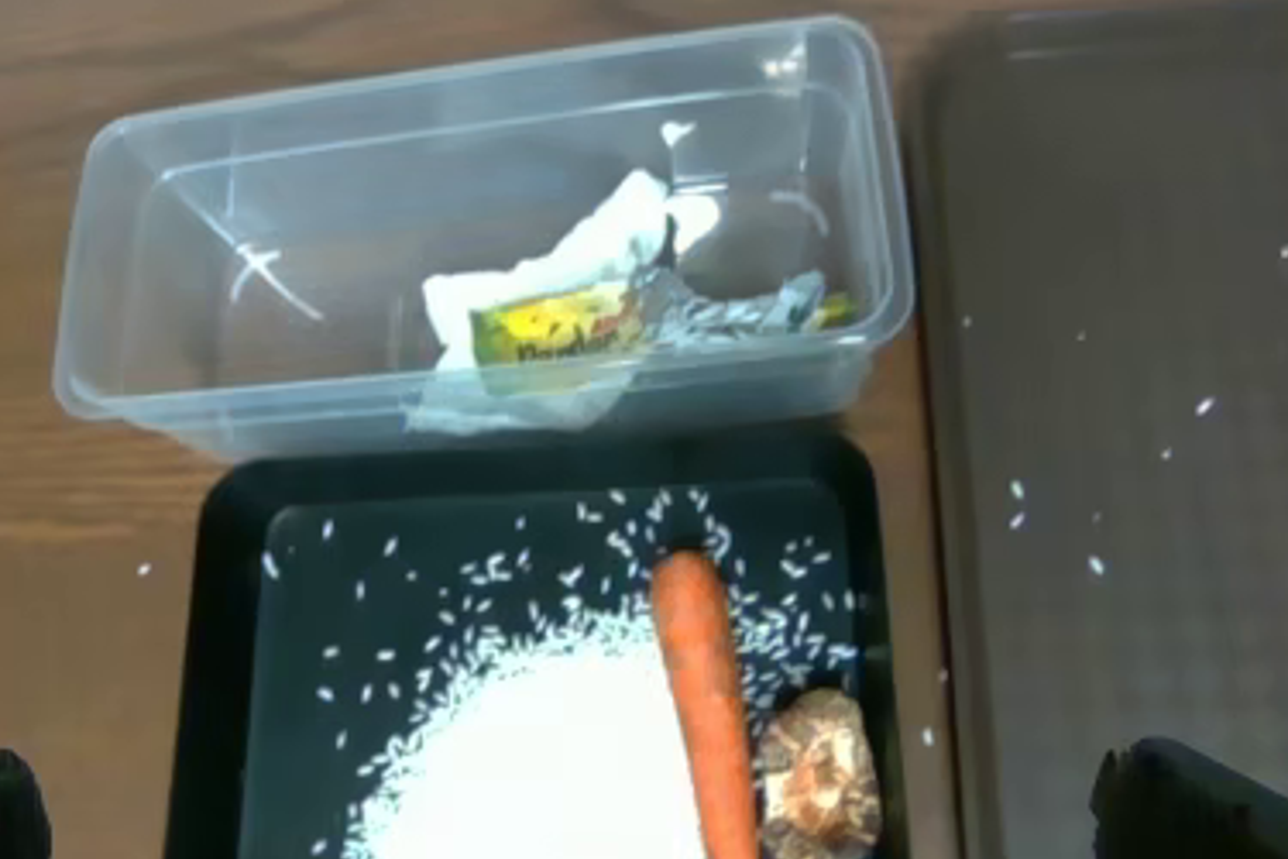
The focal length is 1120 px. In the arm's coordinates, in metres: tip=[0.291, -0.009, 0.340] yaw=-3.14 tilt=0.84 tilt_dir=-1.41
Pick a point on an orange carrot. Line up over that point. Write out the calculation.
Orange carrot: at (688, 585)
Going straight down, the gripper lands at: (724, 833)
Gap right in the picture ≈ -0.010 m
Gap up in the picture ≈ 0.087 m
Picture right, in the arm's axes = (cos(yaw), sin(yaw)) = (cos(-3.14), sin(-3.14)) = (-1.000, -0.002)
Picture up, in the arm's axes = (-sin(yaw), cos(yaw)) = (0.002, -1.000)
Move = gap right * picture right + gap up * picture up = -0.010 * (-1.000, -0.002) + 0.087 * (0.002, -1.000) = (0.010, -0.087) m
New position = tip + move = (0.291, -0.009) + (0.010, -0.087) = (0.301, -0.096) m
Length of the move = sqrt(0.010^2 + (-0.087)^2) = 0.088 m
Lined up already (within 0.02 m)? 0.088 >= 0.02, so no
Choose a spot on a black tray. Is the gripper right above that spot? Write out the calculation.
Black tray: at (269, 785)
Going straight down, the gripper lands at: (724, 833)
Gap right in the picture ≈ -0.183 m
Gap up in the picture ≈ 0.016 m
Picture right, in the arm's axes = (cos(yaw), sin(yaw)) = (cos(-3.14), sin(-3.14)) = (-1.000, -0.002)
Picture up, in the arm's axes = (-sin(yaw), cos(yaw)) = (0.002, -1.000)
Move = gap right * picture right + gap up * picture up = -0.183 * (-1.000, -0.002) + 0.016 * (0.002, -1.000) = (0.183, -0.016) m
New position = tip + move = (0.291, -0.009) + (0.183, -0.016) = (0.474, -0.025) m
Length of the move = sqrt(0.183^2 + (-0.016)^2) = 0.184 m
Lined up (within 0.02 m)? 0.184 >= 0.02, so no
